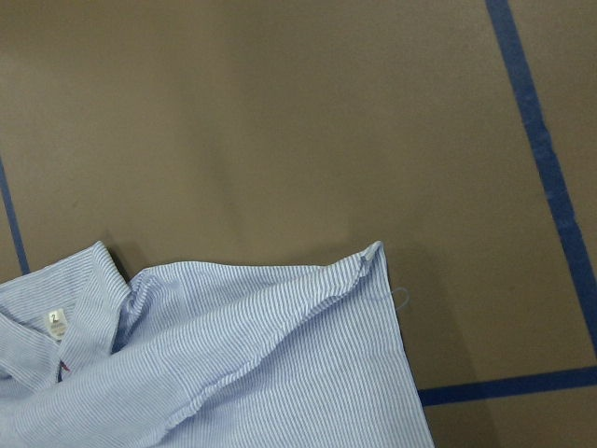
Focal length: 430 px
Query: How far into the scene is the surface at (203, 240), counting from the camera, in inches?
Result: 12 inches
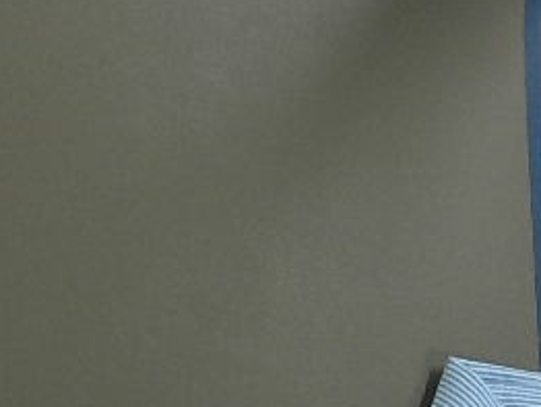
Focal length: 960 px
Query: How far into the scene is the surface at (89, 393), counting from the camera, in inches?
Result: 13 inches
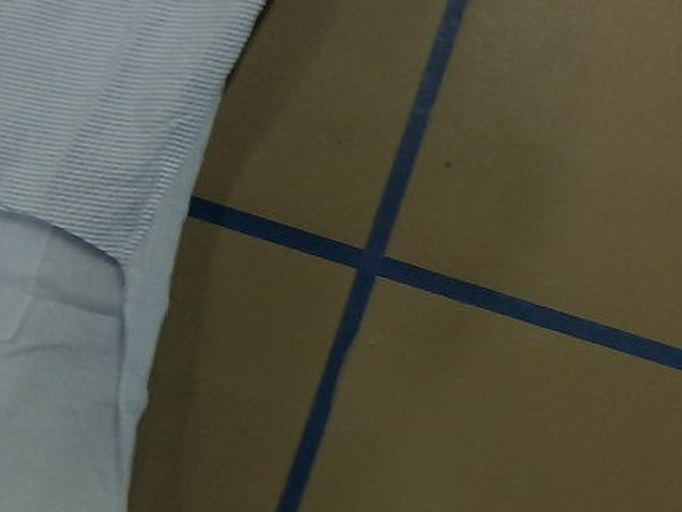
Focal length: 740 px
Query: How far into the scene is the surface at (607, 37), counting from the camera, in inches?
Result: 14 inches
